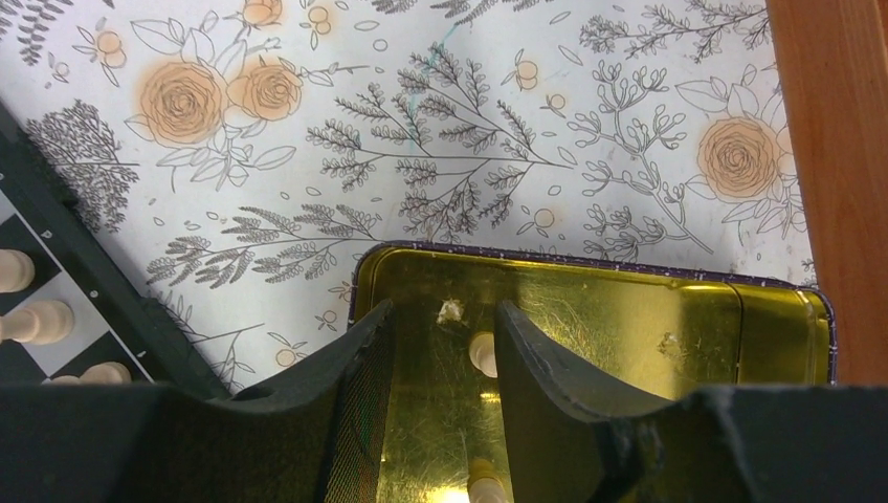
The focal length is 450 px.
**What left-right shift would put the TCP in line with the white flower-printed table cover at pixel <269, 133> in millimeters? A rough figure will do. Digits only. Use signs: + is right.**
-82

**How far left or right should I steer the arm to line up with the checkered board at pixel <31, 364> in millimeters? A rough figure will do. Digits only. Use signs: + is right.**
-173

**For this image, determine the depth of the checkered board at pixel <31, 364>. In millimeters, please. A rough figure will do. Digits only.**
187

**Would a 60 millimetres advance of the TCP along its approach vector fall short of the white flower-printed table cover?**
yep

**What's the z-distance of the gold rectangular metal tin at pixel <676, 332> from the camera in millimeters? A rough figure will do. Digits only.**
205

